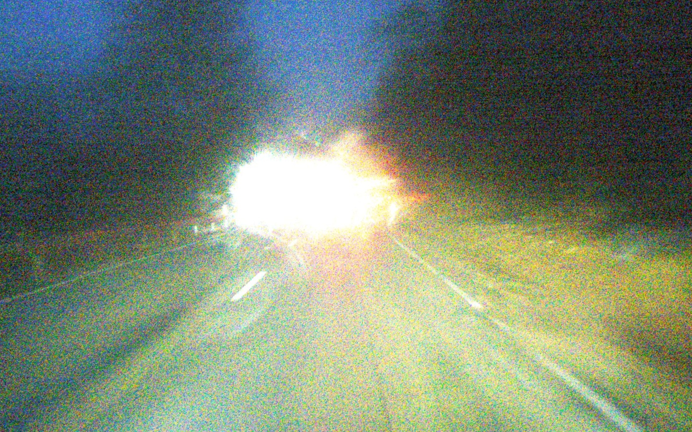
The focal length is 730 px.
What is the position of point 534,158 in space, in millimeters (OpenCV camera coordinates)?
(6811, -1989, 26013)

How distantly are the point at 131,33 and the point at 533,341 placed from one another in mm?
39239

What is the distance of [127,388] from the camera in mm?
6146

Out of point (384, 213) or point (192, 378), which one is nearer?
point (192, 378)

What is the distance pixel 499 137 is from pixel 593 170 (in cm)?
1388

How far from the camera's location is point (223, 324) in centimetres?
895

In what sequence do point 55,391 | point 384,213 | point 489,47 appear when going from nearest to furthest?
1. point 55,391
2. point 489,47
3. point 384,213

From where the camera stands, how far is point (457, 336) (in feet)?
26.8

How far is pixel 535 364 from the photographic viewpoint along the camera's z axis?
696cm

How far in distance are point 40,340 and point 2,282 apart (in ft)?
26.6

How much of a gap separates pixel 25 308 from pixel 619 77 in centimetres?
1316

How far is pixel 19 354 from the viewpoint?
7347mm

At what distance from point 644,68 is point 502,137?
17.8m

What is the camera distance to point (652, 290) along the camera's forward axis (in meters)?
8.86

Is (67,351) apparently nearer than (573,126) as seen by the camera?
Yes

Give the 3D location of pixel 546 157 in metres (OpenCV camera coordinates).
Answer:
(6.70, -1.86, 23.99)

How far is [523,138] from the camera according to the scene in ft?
91.0

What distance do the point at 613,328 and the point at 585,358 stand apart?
121 centimetres

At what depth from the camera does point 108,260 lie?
57.8 ft

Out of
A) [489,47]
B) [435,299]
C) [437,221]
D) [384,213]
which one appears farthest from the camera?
[384,213]

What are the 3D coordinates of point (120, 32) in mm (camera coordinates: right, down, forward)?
(-13235, -10292, 42739)

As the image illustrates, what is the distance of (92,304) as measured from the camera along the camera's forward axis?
10764 mm

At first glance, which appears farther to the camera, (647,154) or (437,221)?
(437,221)
